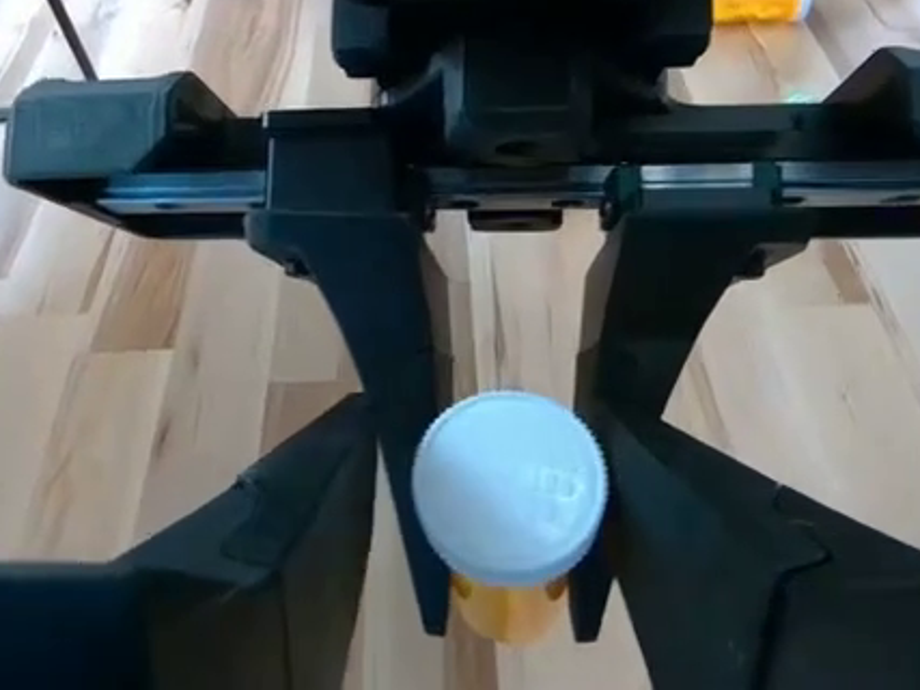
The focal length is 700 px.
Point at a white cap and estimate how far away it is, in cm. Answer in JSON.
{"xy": [511, 494], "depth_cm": 8.3}
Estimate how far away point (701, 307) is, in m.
0.116
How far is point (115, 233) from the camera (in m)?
0.345
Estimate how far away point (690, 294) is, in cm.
11.5
